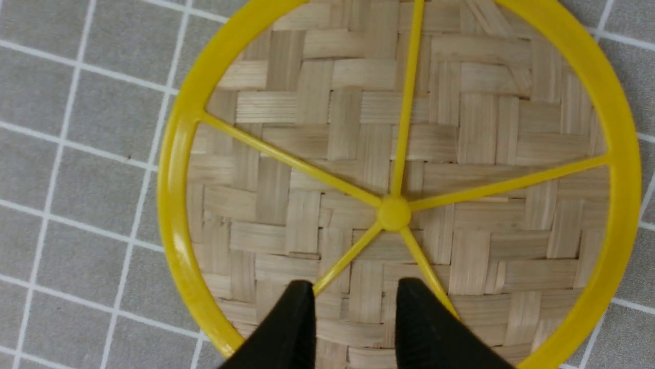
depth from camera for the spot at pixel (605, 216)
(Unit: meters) 0.208 m
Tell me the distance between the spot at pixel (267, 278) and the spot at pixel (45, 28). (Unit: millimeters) 175 mm
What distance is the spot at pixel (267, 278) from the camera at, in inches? 8.6 in
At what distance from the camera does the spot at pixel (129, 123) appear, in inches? 9.5 in
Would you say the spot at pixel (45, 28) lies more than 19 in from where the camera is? nope
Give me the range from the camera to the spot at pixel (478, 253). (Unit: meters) 0.205 m
